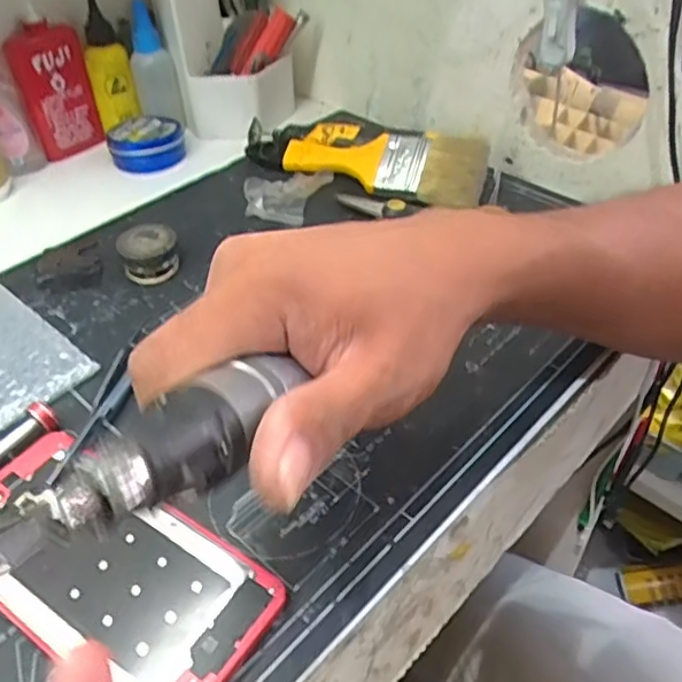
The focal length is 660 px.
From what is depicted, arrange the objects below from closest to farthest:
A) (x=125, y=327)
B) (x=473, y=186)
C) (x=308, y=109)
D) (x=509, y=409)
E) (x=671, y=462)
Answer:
(x=509, y=409) → (x=125, y=327) → (x=473, y=186) → (x=308, y=109) → (x=671, y=462)

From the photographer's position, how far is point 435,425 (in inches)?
13.28

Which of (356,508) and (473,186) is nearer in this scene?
(356,508)

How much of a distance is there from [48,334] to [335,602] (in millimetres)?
230

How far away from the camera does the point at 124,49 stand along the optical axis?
1.745 ft

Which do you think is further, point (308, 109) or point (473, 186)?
point (308, 109)

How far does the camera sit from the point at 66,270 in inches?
17.38

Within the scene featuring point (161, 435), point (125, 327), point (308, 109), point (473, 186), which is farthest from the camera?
point (308, 109)

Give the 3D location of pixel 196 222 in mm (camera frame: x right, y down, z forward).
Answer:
(-106, -87, 484)

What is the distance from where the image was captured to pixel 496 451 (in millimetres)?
329

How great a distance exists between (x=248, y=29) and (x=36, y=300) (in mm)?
289

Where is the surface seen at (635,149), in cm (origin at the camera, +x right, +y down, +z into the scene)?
(19.2, -12.5, 42.8)

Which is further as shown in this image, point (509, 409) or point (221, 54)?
point (221, 54)

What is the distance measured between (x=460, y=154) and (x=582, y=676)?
40.0 cm

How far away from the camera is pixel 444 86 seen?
517 mm

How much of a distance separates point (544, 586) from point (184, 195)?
0.460 metres

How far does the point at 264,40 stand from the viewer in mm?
542

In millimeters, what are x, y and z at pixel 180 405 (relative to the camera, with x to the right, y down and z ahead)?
(-42, 17, 174)

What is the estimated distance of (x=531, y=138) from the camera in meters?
0.491

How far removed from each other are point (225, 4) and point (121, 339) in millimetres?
317

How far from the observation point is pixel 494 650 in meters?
0.559

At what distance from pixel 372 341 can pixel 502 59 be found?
33.9cm

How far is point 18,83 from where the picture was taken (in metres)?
0.505
